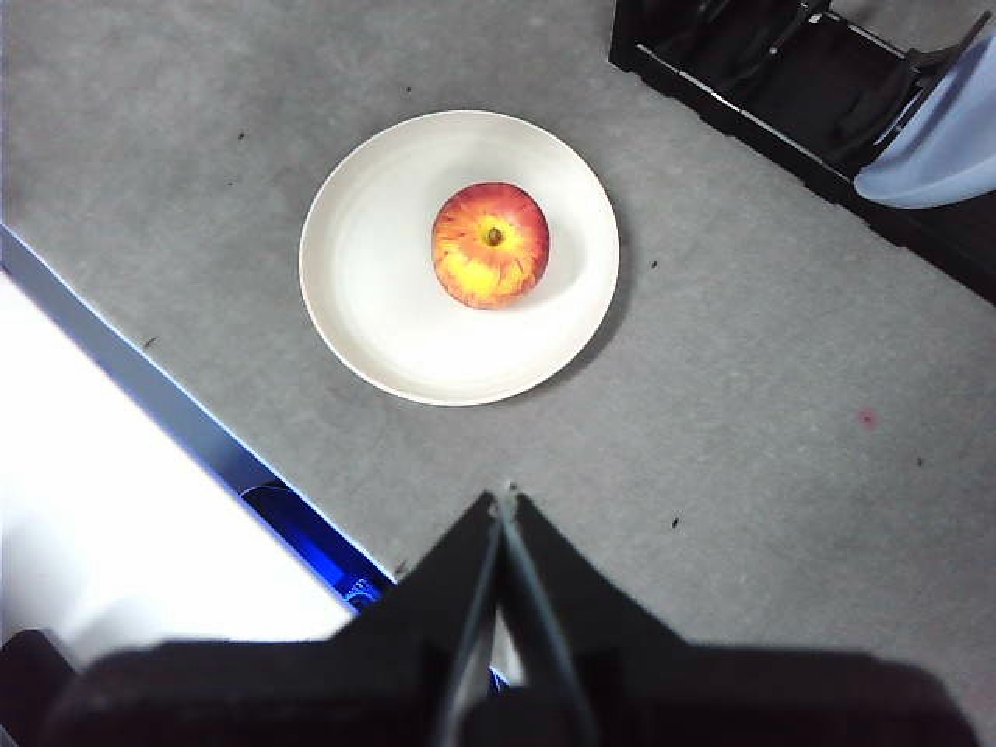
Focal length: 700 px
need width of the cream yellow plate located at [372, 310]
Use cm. About 20.3 centimetres
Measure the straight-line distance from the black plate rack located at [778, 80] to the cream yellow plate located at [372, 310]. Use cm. About 31.7 centimetres
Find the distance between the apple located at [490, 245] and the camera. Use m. About 0.397 metres
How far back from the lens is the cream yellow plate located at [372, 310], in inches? About 17.8 inches
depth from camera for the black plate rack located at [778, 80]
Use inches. About 19.0 inches
